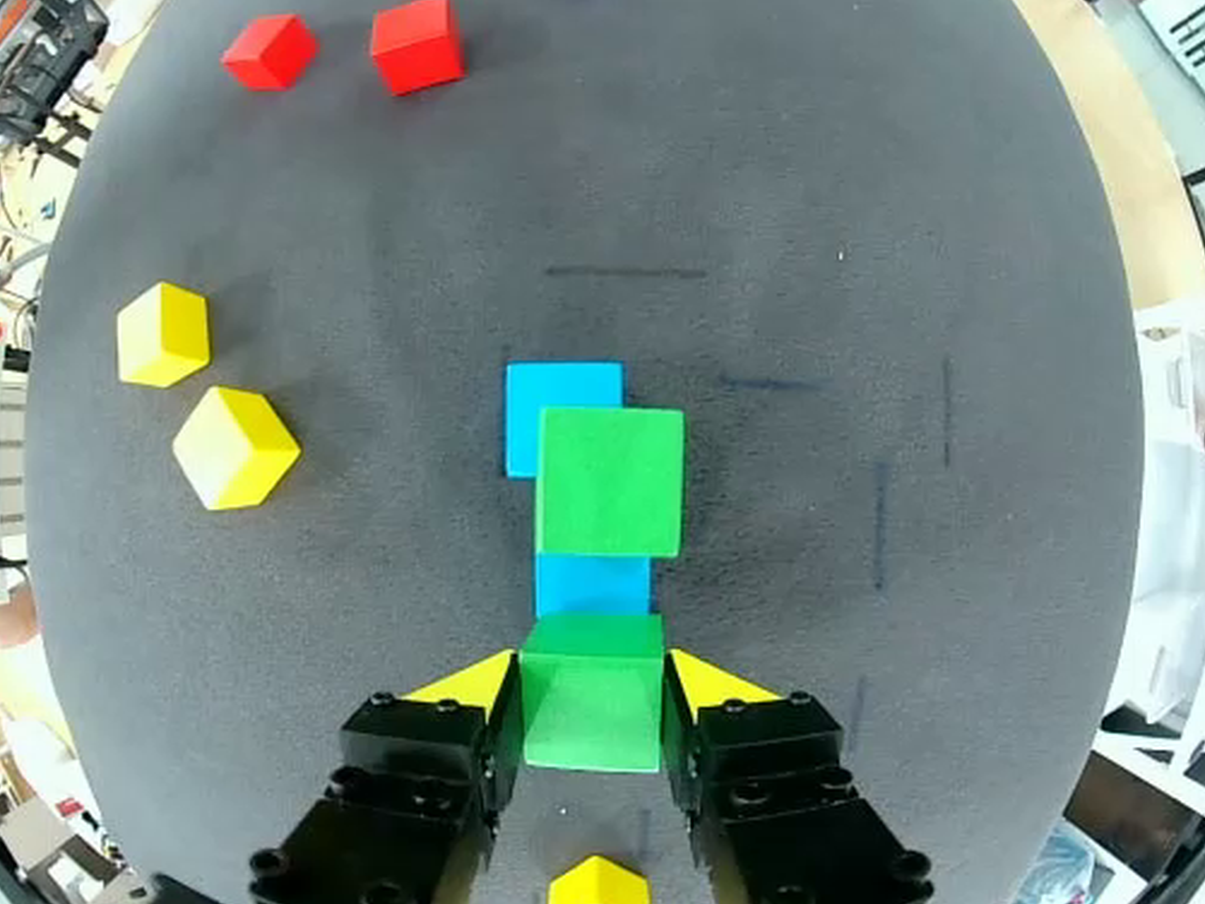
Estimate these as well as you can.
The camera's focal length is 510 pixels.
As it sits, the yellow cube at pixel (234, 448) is 3.1 cm tall.
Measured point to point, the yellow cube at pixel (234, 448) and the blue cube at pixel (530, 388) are 9.7 cm apart.
